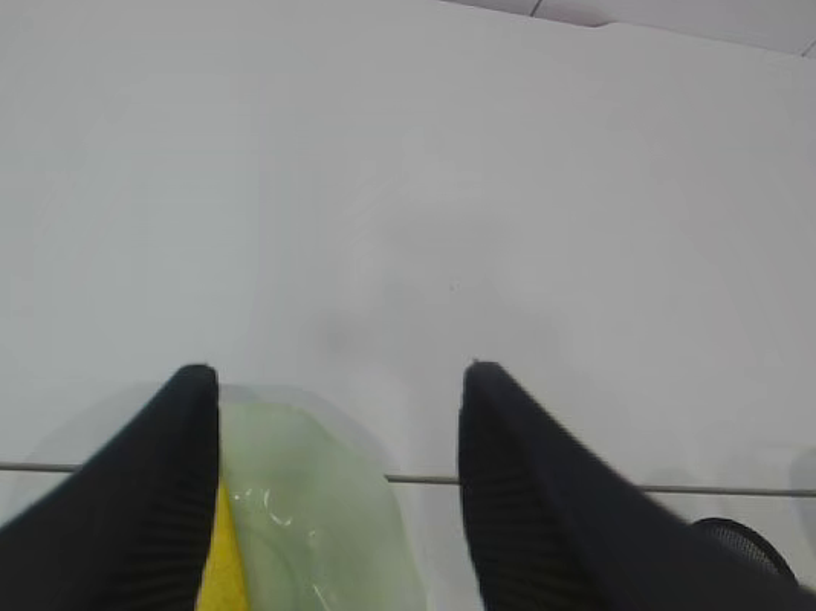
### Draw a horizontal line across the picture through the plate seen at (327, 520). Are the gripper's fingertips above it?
yes

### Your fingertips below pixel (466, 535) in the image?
no

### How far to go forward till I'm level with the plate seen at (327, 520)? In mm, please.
281 mm

